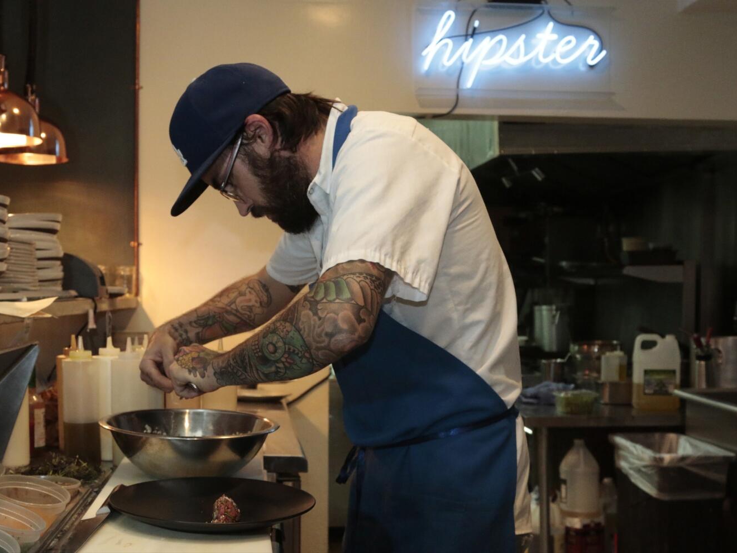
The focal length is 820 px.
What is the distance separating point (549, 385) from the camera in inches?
152

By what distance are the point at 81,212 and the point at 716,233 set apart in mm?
3229

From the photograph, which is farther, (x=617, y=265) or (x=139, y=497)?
(x=617, y=265)

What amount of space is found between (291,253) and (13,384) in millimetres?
660

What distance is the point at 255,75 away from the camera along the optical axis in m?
1.54

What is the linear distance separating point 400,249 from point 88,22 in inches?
94.9

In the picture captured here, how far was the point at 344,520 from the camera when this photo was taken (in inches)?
156

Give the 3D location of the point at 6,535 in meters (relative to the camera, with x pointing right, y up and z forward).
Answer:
(-0.50, -0.36, 1.13)

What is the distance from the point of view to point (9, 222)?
83.6 inches

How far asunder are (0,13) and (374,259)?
79.6 inches

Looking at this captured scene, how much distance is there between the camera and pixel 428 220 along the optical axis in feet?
4.49

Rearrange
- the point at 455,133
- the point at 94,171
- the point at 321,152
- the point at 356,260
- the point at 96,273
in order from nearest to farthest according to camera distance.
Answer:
the point at 356,260 < the point at 321,152 < the point at 96,273 < the point at 94,171 < the point at 455,133

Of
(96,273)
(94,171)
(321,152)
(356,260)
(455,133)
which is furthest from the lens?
(455,133)

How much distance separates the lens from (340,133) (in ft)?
4.96

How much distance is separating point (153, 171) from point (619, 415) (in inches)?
87.7

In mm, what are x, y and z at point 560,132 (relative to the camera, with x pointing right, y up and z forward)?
(833, 625, 3532)

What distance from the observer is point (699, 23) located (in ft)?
11.3

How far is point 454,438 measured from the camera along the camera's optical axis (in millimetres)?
1570

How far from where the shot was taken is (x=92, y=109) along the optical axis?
322 centimetres

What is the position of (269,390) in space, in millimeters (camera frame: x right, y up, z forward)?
(-401, -462, 3329)

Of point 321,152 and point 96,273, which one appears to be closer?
point 321,152

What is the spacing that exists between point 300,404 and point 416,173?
217 cm

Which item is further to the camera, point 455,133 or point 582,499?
point 455,133
